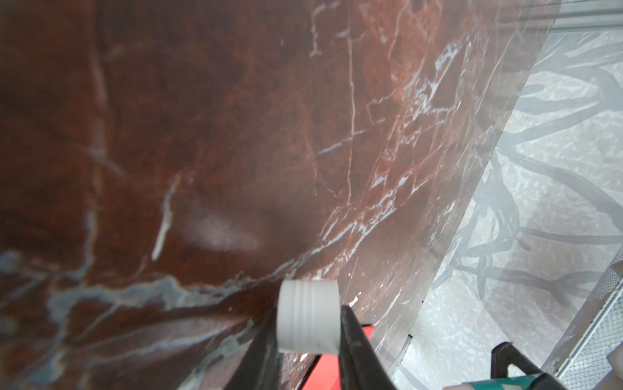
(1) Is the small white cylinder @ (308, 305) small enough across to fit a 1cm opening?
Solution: Nope.
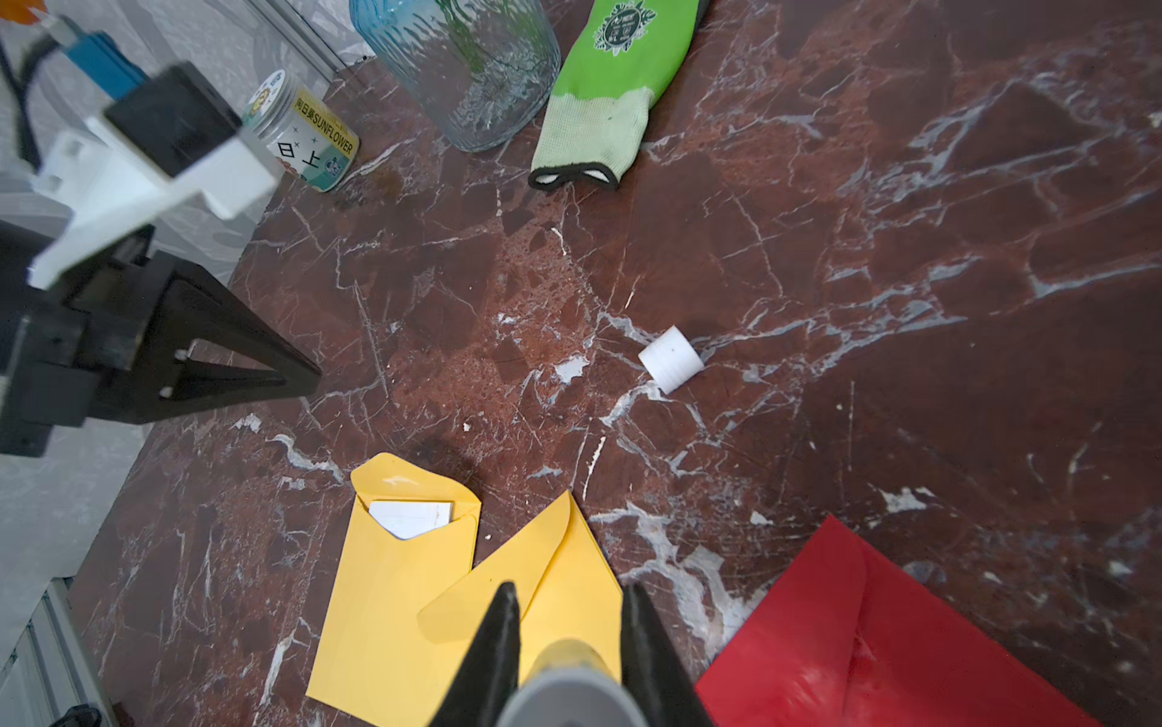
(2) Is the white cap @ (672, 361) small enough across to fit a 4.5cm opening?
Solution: Yep.
